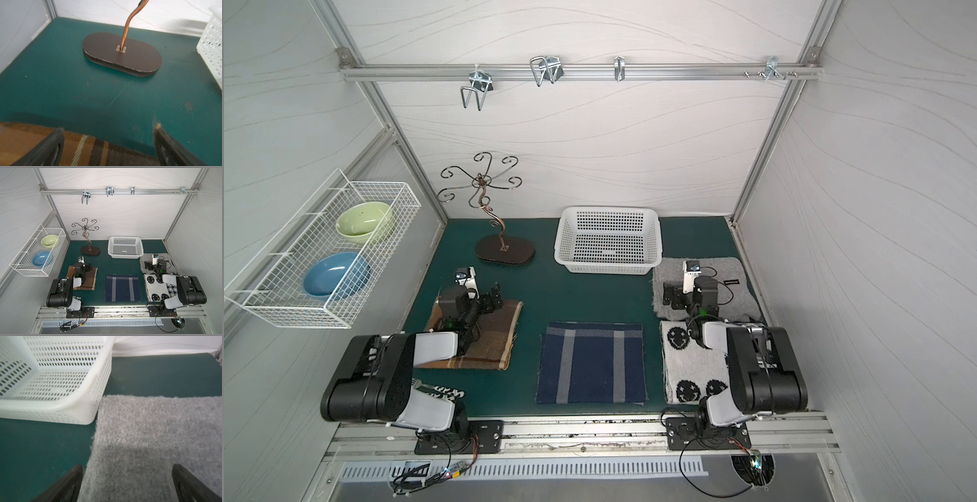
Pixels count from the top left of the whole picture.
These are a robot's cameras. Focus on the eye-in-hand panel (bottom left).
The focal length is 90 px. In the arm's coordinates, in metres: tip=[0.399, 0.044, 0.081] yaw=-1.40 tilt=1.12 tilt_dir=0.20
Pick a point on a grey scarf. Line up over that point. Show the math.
Grey scarf: at (148, 429)
Spot straight below the gripper: (128, 479)
Gap right in the picture ~ 0.037 m
Gap up in the picture ~ 0.068 m
Picture right, in the arm's axes = (cos(yaw), sin(yaw)) = (cos(-1.40), sin(-1.40)) = (0.170, -0.985)
Picture up, in the arm's axes = (-sin(yaw), cos(yaw)) = (0.985, 0.170)
Move = gap right * picture right + gap up * picture up = 0.037 * (0.170, -0.985) + 0.068 * (0.985, 0.170) = (0.073, -0.025) m
Goal = tip + move = (0.399, 0.044) + (0.073, -0.025) = (0.472, 0.019) m
Length of the move = sqrt(0.073**2 + (-0.025)**2) = 0.077 m
Lined up before moving (within 0.02 m)? 0.077 >= 0.02, so no
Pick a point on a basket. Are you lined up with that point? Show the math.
Basket: at (47, 404)
Spot straight below the gripper: (128, 479)
Gap right in the picture ~ -0.098 m
Gap up in the picture ~ 0.066 m
Picture right, in the arm's axes = (cos(yaw), sin(yaw)) = (cos(-1.40), sin(-1.40)) = (0.170, -0.985)
Picture up, in the arm's axes = (-sin(yaw), cos(yaw)) = (0.985, 0.170)
Move = gap right * picture right + gap up * picture up = -0.098 * (0.170, -0.985) + 0.066 * (0.985, 0.170) = (0.048, 0.108) m
Goal = tip + move = (0.399, 0.044) + (0.048, 0.108) = (0.447, 0.152) m
Length of the move = sqrt(0.048**2 + 0.108**2) = 0.118 m
Lined up (within 0.02 m)? 0.118 >= 0.02, so no
